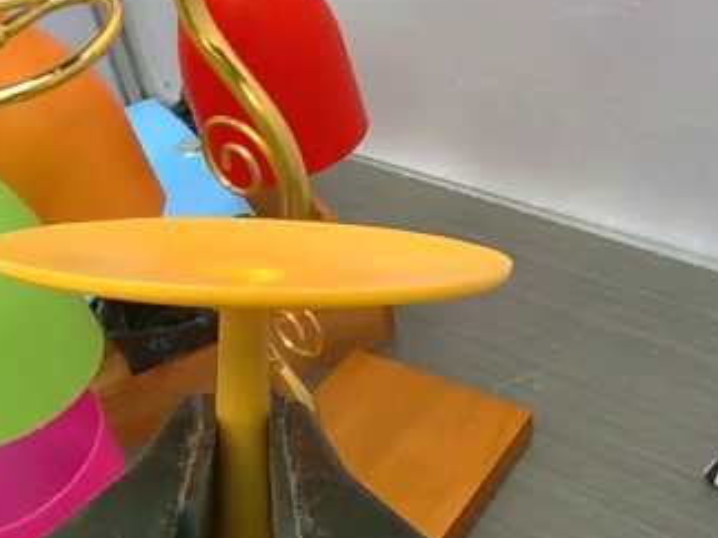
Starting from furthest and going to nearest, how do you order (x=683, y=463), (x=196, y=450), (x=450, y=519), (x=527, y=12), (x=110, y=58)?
(x=110, y=58) → (x=527, y=12) → (x=683, y=463) → (x=450, y=519) → (x=196, y=450)

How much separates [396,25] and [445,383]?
306 mm

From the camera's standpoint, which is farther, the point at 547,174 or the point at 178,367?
the point at 547,174

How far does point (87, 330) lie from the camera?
0.320 metres

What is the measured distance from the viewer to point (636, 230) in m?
0.646

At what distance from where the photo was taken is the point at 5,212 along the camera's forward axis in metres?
0.288

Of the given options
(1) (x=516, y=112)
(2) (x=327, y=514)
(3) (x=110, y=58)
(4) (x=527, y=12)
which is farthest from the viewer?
(3) (x=110, y=58)

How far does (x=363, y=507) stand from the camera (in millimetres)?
94

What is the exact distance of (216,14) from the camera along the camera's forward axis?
1.225ft

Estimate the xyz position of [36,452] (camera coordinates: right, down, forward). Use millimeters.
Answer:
(-135, 77, 351)

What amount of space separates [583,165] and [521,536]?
11.66 inches

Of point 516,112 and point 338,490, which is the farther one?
point 516,112

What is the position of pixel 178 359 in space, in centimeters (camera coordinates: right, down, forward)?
(-11.0, 5.5, 52.4)

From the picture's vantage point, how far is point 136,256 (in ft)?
0.409

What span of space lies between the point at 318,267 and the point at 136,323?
44.1 centimetres

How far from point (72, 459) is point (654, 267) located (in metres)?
0.404

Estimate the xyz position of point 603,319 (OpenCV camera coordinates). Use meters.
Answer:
(0.152, 0.032, 0.567)

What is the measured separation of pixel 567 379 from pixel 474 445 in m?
0.089

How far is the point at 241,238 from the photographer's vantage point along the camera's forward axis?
0.140 m

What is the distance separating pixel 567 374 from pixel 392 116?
30.1 cm

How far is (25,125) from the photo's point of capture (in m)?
0.342

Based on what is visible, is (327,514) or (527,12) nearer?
(327,514)

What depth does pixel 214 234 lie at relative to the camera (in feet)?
0.469
